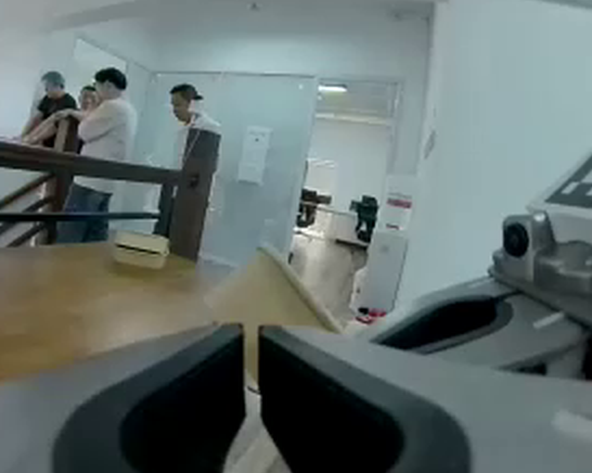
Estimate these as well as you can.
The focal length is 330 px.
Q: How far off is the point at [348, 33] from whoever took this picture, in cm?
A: 311.4
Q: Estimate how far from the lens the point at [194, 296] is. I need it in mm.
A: 816
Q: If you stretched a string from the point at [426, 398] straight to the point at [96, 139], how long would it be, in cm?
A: 246.7
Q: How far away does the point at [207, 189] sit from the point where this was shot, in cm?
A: 178.8
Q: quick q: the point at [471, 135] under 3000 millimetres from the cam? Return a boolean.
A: True
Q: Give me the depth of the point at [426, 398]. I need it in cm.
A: 6.6
